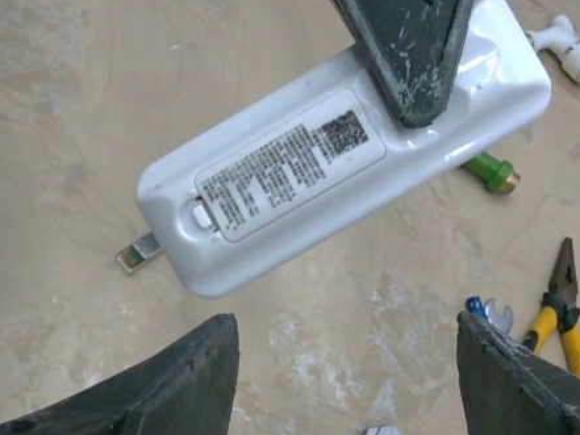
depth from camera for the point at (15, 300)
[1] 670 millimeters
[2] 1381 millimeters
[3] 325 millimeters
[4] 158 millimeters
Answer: [3]
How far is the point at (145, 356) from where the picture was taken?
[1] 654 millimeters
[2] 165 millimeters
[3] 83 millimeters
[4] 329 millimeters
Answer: [4]
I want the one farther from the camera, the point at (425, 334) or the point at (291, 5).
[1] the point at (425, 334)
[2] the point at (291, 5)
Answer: [2]
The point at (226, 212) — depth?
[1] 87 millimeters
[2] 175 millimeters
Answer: [2]
